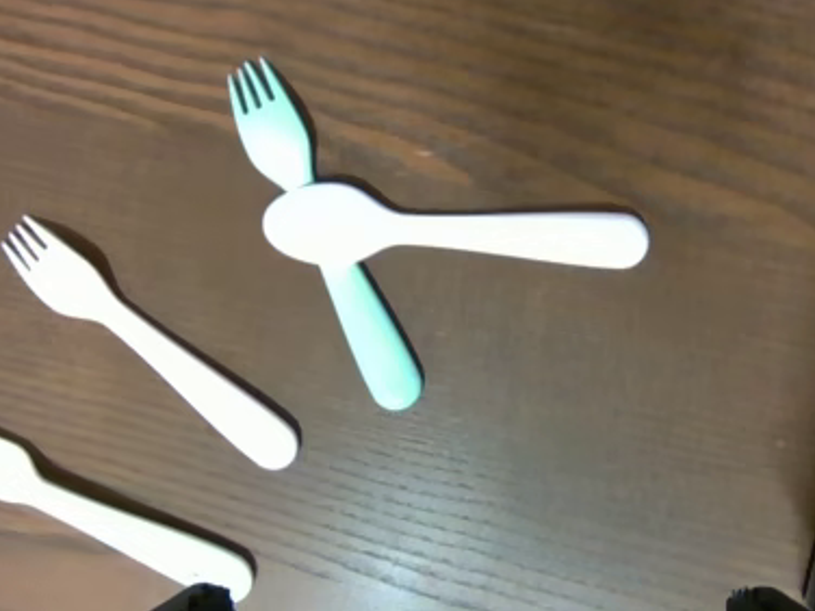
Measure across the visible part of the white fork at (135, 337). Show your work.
Physical span ≈ 15.9 cm
Endpoints: (9, 236), (290, 461)
Span in the image = √((290 - 9)² + (461 - 236)²) = 360 px
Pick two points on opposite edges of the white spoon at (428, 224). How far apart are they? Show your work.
Physical span ≈ 15.9 cm
Endpoints: (263, 223), (644, 226)
Span in the image = √((644 - 263)² + (226 - 223)²) = 381 px
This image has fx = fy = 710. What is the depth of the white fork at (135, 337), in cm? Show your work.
Depth = focal length × physical span / span in the image = 710 × 15.9 / 360 = 31.4 cm
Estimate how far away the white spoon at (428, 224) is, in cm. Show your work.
Depth = focal length × physical span / span in the image = 710 × 15.9 / 381 = 29.6 cm
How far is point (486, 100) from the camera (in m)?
0.29
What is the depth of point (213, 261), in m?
0.30
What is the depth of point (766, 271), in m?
0.29
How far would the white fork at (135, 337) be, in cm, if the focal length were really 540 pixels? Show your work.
Depth = focal length × physical span / span in the image = 540 × 15.9 / 360 = 23.9 cm
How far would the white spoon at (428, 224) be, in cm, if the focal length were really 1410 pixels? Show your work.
Depth = focal length × physical span / span in the image = 1410 × 15.9 / 381 = 58.8 cm
